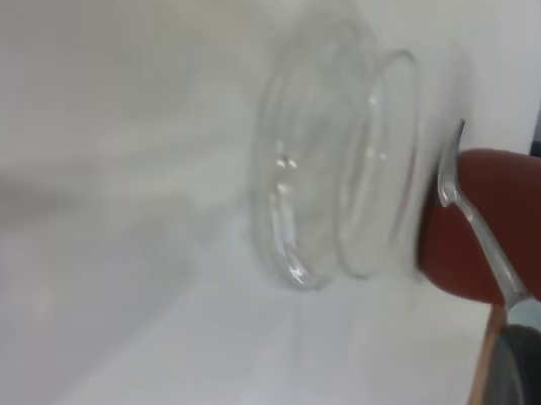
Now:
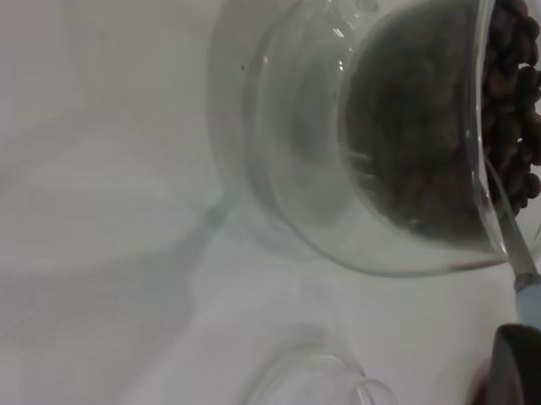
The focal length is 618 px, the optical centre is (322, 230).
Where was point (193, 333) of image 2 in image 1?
out of view
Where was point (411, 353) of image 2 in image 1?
[406, 91]
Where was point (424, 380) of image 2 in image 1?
[409, 126]
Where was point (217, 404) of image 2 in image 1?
[266, 34]
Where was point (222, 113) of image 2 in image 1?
out of view
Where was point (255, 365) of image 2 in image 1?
[299, 11]
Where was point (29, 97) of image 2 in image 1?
out of view
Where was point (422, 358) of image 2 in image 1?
[412, 102]
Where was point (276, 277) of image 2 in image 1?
out of view
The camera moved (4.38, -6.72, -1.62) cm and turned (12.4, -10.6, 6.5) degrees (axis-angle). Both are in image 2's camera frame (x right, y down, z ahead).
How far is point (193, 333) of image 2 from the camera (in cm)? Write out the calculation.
Match in image 1: out of view, so can't triangulate
Depth ≈ 17.7 cm
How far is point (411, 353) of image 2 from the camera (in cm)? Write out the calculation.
Match in image 1: (406, 91)
Lens distortion: small
Without the rotation = (406, 91) rotated by (-12.4, 10.6, -6.5) degrees = (514, 209)
Parallax in y = 209 - 353 = -144 px
Pixels from centre = 209 - 230 = -21 px
Depth = (focal length * move down - pixels from centre * move ahead) / parallax = (618 * (-6.72) - (-21) * (-1.62)) / (-144) = (-4152.96 - 34.02) / (-144) = -4186.98 / (-144) = 29.1 cm
